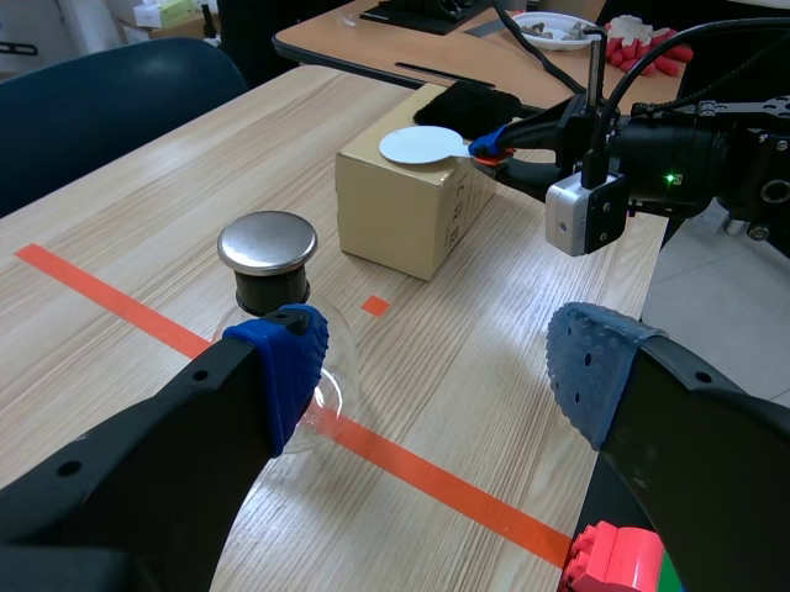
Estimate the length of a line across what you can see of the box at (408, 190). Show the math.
Real span ≈ 13.2 cm
Endpoints: (364, 130), (452, 248)
Span in pixels = √((452 − 364)² + (248 − 130)²) = 147 px
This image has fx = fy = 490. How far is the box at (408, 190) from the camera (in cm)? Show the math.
Depth = focal length × real span ÷ span in pixels = 490 × 13.2 ÷ 147 = 44.0 cm
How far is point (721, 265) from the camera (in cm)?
168.6
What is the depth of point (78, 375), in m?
0.36
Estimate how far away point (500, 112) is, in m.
0.45
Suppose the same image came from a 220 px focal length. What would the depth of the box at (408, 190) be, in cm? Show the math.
Depth = focal length × real span ÷ span in pixels = 220 × 13.2 ÷ 147 = 19.8 cm
